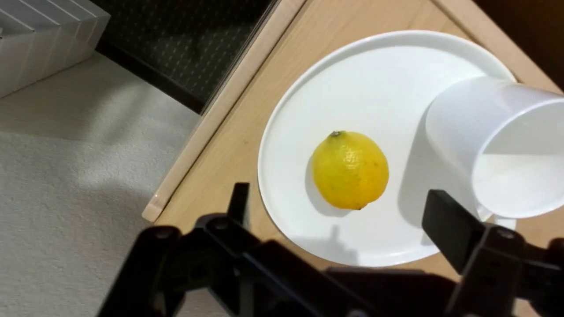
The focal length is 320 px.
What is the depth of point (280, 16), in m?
0.30
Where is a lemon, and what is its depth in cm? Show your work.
Position in the image: (351, 171)
Endpoints: (324, 140), (375, 201)
Size in pixels = √((375 - 324)² + (201 - 140)²) = 80 px
Real size ≈ 7.0 cm
Depth = focal length · real size / size in pixels = 320 · 7.0 / 80 = 28.0 cm
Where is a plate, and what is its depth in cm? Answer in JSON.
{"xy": [379, 79], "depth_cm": 29.6}
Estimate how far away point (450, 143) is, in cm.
25.5
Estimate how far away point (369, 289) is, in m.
0.09
